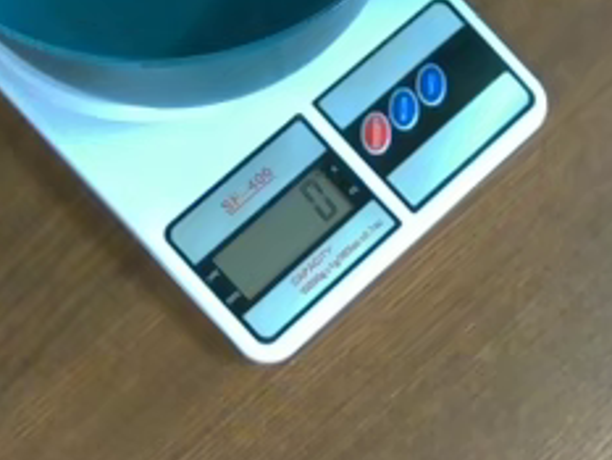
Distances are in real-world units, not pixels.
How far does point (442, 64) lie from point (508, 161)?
4.6cm

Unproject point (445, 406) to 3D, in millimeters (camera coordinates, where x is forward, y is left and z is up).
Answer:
(308, -51, -65)

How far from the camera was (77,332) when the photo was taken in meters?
0.315

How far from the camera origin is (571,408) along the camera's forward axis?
12.17 inches

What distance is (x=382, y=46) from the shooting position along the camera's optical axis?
0.331 metres

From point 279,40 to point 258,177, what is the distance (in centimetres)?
8.1

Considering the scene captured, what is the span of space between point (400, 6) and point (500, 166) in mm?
72

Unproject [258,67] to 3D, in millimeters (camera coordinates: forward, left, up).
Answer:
(255, 14, 47)

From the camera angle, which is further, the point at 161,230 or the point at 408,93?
the point at 408,93

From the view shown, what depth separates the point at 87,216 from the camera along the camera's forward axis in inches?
12.97

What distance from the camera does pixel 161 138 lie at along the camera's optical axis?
0.315 metres

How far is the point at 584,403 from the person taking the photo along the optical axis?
310mm

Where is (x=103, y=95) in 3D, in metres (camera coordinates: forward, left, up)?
(0.272, 0.063, 0.041)

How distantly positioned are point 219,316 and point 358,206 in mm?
65

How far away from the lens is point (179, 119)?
0.316 metres

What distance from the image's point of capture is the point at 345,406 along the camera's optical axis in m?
0.308

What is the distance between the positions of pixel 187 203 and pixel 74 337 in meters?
0.066

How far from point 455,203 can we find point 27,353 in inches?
6.76

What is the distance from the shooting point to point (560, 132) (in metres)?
0.345
